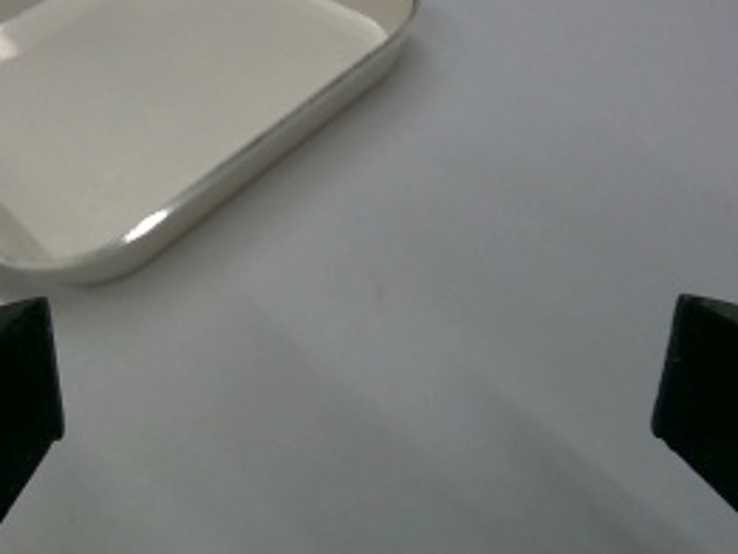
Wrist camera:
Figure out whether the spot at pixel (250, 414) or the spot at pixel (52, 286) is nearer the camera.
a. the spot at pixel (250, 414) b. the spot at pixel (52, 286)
a.
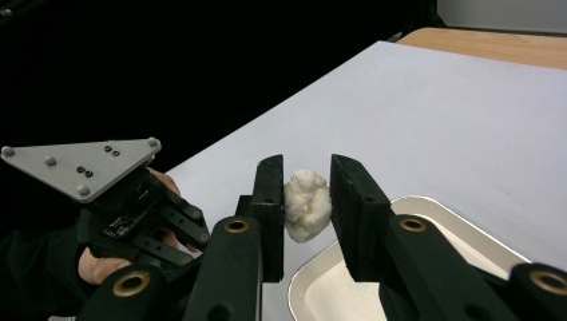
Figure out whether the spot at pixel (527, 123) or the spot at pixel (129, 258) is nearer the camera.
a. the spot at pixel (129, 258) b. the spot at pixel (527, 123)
a.
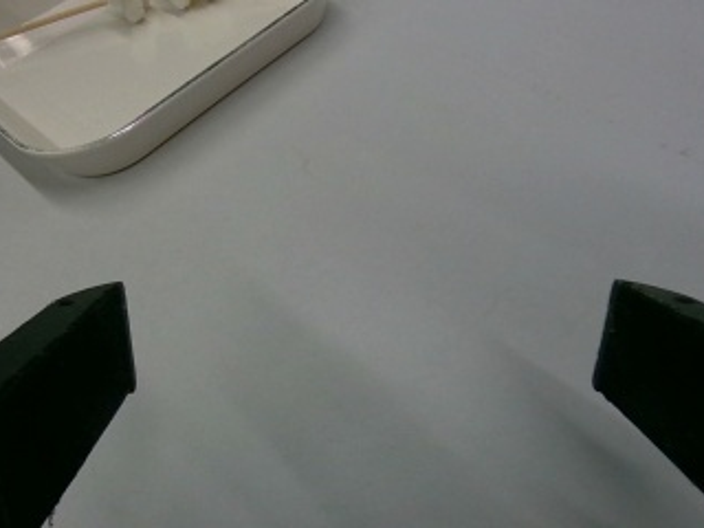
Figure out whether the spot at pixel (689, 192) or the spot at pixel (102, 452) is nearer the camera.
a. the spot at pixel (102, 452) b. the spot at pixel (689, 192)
a.
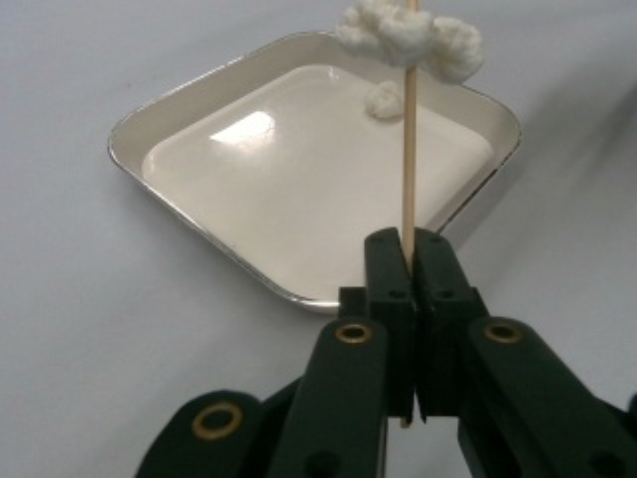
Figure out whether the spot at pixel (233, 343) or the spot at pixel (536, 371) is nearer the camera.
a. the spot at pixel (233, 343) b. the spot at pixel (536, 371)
b.
